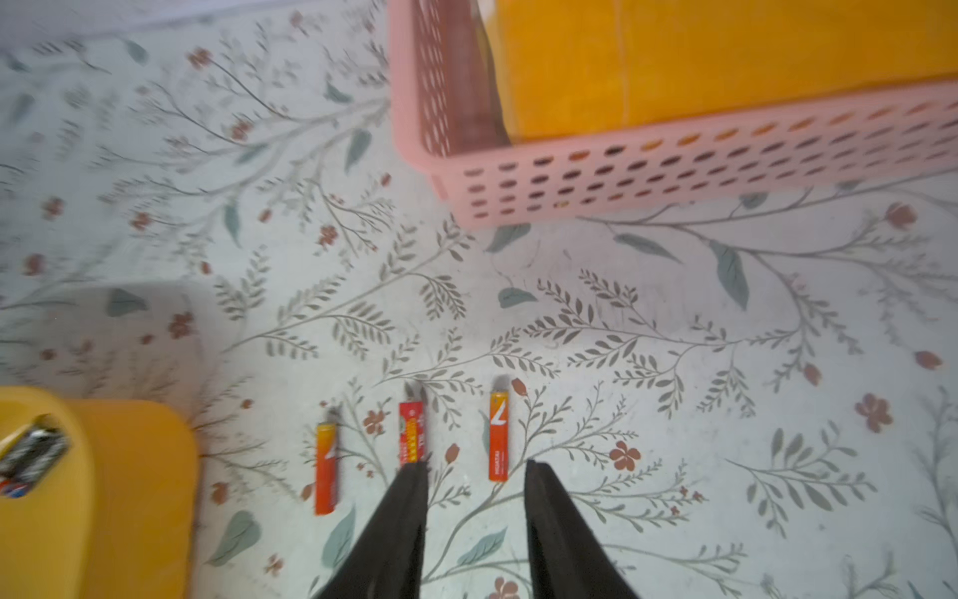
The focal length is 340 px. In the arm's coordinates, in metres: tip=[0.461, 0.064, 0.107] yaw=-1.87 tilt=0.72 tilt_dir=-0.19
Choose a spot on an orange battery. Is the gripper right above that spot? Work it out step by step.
Orange battery: at (500, 396)
Spot straight below the gripper: (491, 438)
Error right in the image: about 0.005 m
Error up in the image: about 0.019 m
Image right, in the arm's axes = (cos(yaw), sin(yaw)) = (cos(-1.87), sin(-1.87)) = (-0.295, -0.956)
Image up, in the arm's axes = (-sin(yaw), cos(yaw)) = (0.956, -0.295)
Move = error right * image right + error up * image up = 0.005 * (-0.295, -0.956) + 0.019 * (0.956, -0.295) = (0.017, -0.010) m
Goal = tip + move = (0.461, 0.064) + (0.017, -0.010) = (0.478, 0.054) m
Length of the move = sqrt(0.017^2 + (-0.010)^2) = 0.01972 m
Lined up (within 0.02 m)? 0.01972 < 0.02, so yes
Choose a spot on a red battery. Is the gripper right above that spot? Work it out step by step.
Red battery: at (410, 410)
Spot straight below the gripper: (491, 438)
Error right in the image: about -0.044 m
Error up in the image: about 0.013 m
Image right, in the arm's axes = (cos(yaw), sin(yaw)) = (cos(-1.87), sin(-1.87)) = (-0.295, -0.956)
Image up, in the arm's axes = (-sin(yaw), cos(yaw)) = (0.956, -0.295)
Move = error right * image right + error up * image up = -0.044 * (-0.295, -0.956) + 0.013 * (0.956, -0.295) = (0.025, 0.038) m
Goal = tip + move = (0.461, 0.064) + (0.025, 0.038) = (0.486, 0.102) m
Length of the move = sqrt(0.025^2 + 0.038^2) = 0.045 m
Lined up (within 0.02 m)? 0.045 >= 0.02, so no
